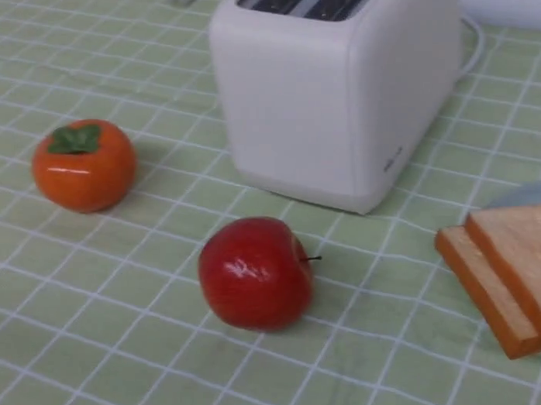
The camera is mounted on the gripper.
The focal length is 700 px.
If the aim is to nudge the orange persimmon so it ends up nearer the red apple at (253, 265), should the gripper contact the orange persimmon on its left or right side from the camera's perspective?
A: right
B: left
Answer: B
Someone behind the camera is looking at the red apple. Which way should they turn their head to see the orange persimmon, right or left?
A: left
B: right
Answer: A
